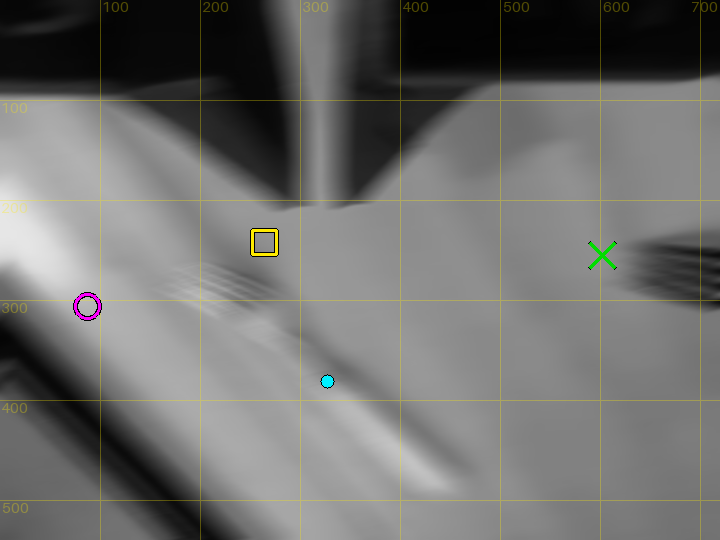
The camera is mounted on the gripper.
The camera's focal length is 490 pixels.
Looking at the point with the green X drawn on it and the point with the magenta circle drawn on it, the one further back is the point with the magenta circle drawn on it.
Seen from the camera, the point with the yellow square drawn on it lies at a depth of 21.3 centimeters.
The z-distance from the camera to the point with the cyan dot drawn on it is 23.5 centimeters.
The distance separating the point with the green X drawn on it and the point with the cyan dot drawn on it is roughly 13.3 centimeters.
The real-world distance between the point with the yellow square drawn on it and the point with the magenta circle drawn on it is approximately 10.9 centimeters.
